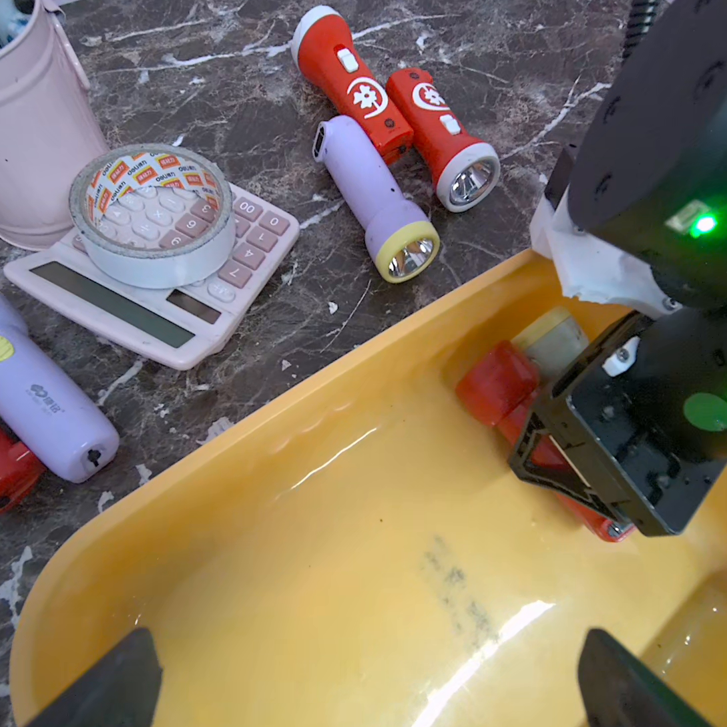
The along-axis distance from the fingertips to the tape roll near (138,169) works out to 26.1 centimetres.
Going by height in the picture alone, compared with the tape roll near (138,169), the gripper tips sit lower.
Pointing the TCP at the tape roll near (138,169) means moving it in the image up.
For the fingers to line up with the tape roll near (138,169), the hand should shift 15.0 centimetres left.
